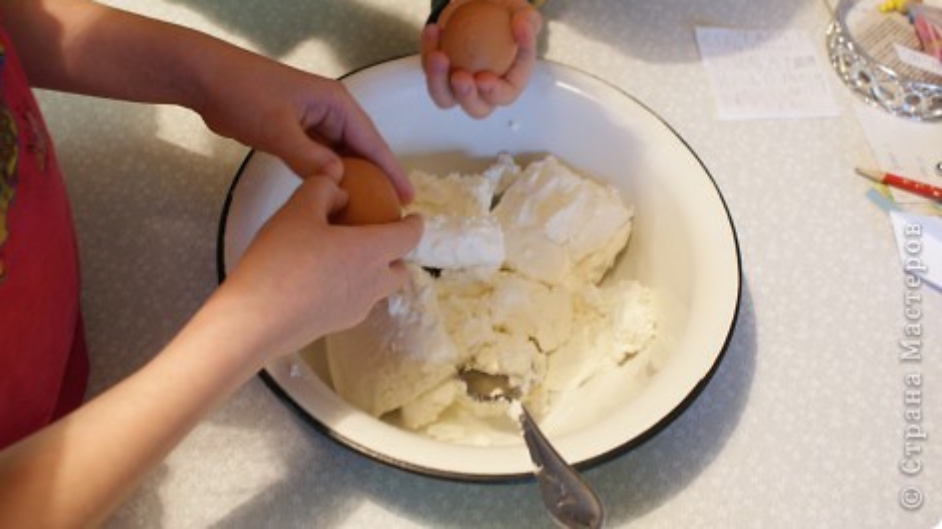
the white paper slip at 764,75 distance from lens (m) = 0.913
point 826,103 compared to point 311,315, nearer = point 311,315
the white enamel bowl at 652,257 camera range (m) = 0.806
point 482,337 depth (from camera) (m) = 0.771
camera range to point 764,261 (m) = 0.811
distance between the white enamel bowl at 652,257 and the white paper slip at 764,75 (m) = 0.190
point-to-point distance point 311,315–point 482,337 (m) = 0.154
